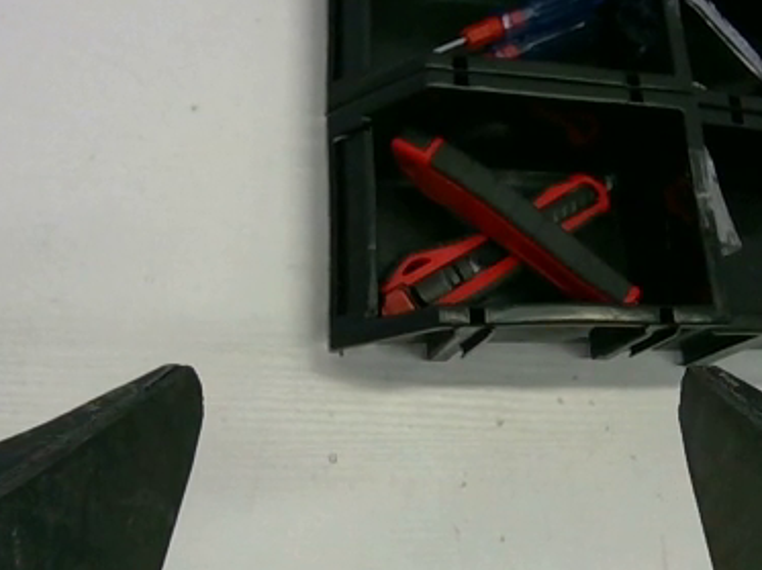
Euclidean distance to the slim silver wrench at x=716, y=13 from fingertips = 398 mm.
remaining stroke from fingertips to the red-black utility knife at x=515, y=211 = 189 mm.
sideways alignment to the red-black utility knife at x=515, y=211 = Right 28 mm.
